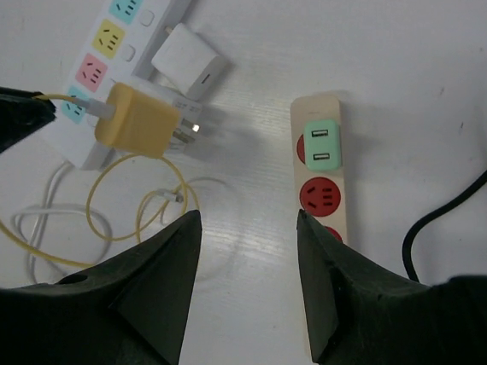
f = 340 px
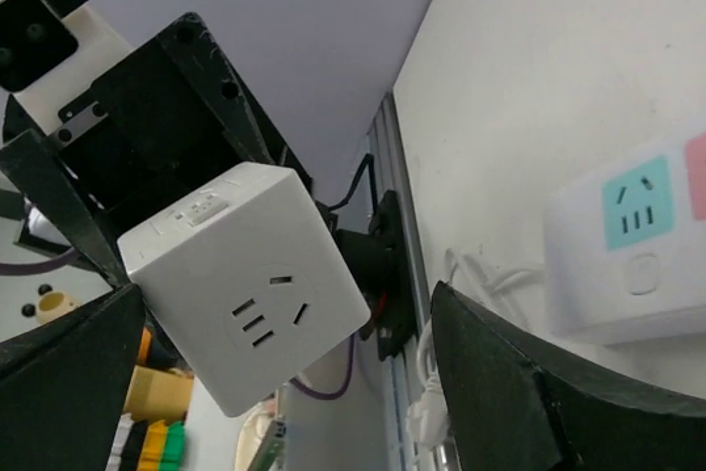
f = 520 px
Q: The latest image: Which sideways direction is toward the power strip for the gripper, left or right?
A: Right.
